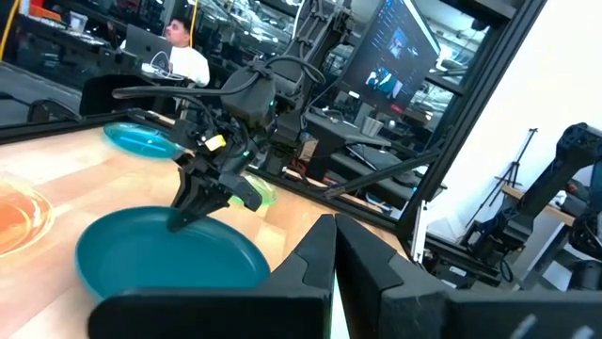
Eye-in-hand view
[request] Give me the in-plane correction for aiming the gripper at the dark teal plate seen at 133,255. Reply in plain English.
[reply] I'd say 19.9 centimetres left and 14.4 centimetres down.
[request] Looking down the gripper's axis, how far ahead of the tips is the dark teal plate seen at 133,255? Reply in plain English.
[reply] It's 18.4 centimetres.
